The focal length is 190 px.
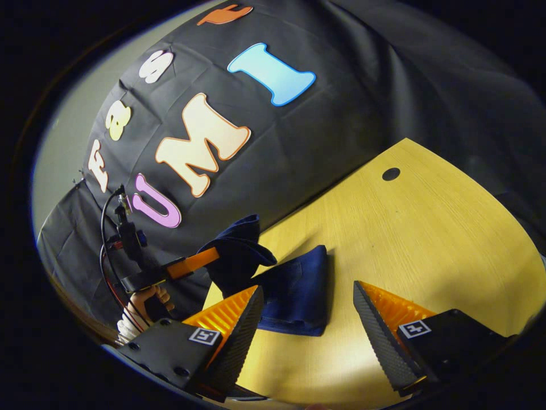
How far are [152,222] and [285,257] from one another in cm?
72.7

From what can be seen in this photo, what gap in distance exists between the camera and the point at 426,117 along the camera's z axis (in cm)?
37.6

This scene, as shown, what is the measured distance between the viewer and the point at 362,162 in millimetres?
538

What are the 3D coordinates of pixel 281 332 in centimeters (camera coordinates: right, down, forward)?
(0.3, 31.7, 30.8)

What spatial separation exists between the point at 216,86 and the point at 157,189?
0.520 m

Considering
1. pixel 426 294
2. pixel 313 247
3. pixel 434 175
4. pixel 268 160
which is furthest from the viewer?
pixel 268 160

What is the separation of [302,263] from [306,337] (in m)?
0.187

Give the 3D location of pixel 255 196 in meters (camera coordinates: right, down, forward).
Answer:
(-0.066, -0.036, 0.662)

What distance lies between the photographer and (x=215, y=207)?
0.707 meters

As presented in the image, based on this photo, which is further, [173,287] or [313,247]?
[173,287]

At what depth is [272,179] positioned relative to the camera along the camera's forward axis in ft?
2.021

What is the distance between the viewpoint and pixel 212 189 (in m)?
0.662

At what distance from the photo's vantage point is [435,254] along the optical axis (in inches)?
7.62

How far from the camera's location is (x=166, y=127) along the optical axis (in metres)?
0.534

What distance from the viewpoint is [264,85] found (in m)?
0.433

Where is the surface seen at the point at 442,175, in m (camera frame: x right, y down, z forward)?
(0.367, -0.080, 0.265)

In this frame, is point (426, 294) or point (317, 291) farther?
point (317, 291)

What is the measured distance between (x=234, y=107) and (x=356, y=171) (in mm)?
467

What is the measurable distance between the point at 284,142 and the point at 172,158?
427 millimetres

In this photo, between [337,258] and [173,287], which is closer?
[337,258]

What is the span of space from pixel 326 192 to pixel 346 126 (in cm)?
26.6

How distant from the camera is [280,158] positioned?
56.9 centimetres

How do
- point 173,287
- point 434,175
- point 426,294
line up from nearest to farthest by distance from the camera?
point 426,294, point 434,175, point 173,287
